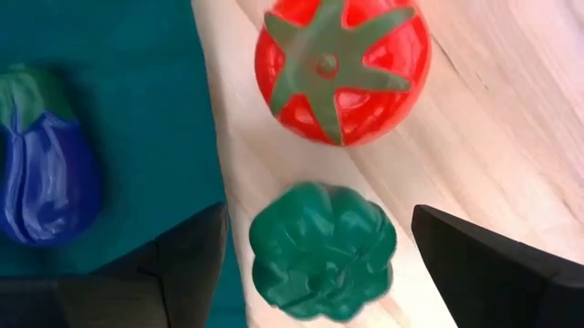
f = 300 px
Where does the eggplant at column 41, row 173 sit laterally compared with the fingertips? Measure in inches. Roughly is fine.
Just about 4in left.
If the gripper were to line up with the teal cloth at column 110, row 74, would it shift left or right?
Easy: left.
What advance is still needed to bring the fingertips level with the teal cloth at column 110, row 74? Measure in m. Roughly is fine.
About 0.04m along the axis.
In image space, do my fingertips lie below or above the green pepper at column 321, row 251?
The fingertips appear above the green pepper at column 321, row 251 in the 2D image.
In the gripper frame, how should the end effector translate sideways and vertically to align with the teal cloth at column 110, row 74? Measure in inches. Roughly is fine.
Move 4in left and 2in up.
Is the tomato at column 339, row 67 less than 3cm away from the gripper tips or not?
No.
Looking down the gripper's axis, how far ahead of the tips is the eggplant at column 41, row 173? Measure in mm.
I'd say 15mm.
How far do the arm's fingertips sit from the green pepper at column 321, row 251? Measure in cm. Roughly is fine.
2cm in a straight line.
